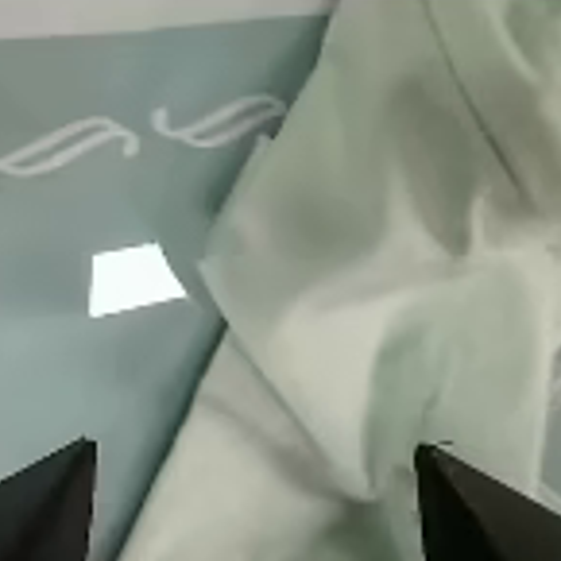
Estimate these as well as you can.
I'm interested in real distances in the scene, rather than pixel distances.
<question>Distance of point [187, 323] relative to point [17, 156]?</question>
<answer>I get 5.8 centimetres.</answer>
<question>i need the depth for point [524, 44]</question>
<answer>22.3 centimetres, roughly.</answer>
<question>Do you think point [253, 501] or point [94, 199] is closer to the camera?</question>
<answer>Point [94, 199] is closer.</answer>
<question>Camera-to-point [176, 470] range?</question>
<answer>Somewhere near 22.5 centimetres.</answer>
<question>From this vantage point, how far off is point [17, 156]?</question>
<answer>Point [17, 156] sits about 15.9 centimetres away.</answer>
